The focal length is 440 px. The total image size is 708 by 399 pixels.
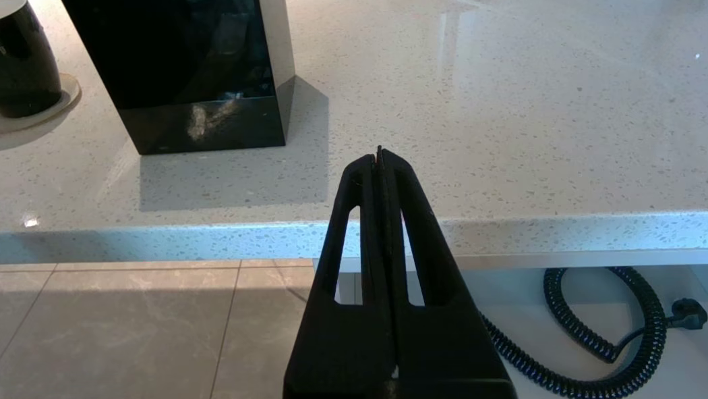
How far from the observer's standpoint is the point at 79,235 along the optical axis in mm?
312

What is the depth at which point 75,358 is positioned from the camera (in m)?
1.19

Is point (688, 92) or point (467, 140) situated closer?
point (467, 140)

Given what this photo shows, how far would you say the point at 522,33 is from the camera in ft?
1.62

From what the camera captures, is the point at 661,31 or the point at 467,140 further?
the point at 661,31

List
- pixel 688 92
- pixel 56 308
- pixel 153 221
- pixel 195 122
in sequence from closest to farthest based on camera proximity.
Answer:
pixel 153 221 < pixel 195 122 < pixel 688 92 < pixel 56 308

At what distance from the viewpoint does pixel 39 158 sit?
0.37 metres

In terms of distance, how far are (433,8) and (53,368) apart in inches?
51.73

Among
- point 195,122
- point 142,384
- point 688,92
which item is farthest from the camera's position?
point 142,384

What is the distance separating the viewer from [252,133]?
0.36m

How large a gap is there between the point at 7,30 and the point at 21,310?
49.44 inches

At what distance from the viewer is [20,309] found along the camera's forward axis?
1.30m

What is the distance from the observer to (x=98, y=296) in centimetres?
131.7

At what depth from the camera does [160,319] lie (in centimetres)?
125.9

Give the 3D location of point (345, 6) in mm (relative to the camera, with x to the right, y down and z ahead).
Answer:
(-11, -255, 565)

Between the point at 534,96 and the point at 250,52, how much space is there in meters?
0.26

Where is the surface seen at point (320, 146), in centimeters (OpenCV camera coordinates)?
(-2.8, -4.5, 36.6)

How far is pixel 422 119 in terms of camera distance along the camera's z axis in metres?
0.39

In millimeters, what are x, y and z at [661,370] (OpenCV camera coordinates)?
(457, 253, 662)

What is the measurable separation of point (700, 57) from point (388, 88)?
0.33 meters

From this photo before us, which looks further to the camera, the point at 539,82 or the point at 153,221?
the point at 539,82

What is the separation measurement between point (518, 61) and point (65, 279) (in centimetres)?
147.3

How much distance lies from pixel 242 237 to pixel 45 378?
1.21m
